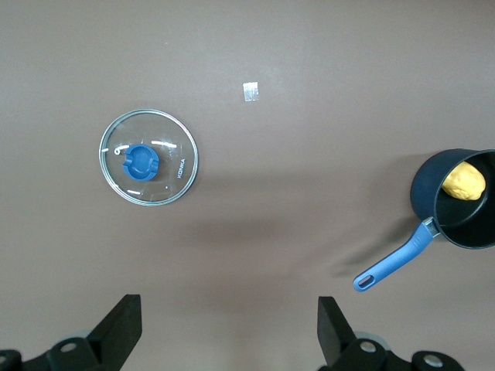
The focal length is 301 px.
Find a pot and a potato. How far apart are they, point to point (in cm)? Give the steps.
Pot: pixel (460, 203), depth ≈ 56.1 cm
Potato: pixel (464, 183), depth ≈ 51.8 cm
Gap across the image ≈ 4.4 cm
Depth gap = 56.1 - 51.8 = 4.3 cm
Total distance = √(gap across the image² + depth gap²) = √(4.4² + 4.3²) = 6.2 cm
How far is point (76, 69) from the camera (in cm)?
49.8
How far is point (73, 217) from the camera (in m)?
0.557
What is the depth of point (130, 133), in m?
0.523
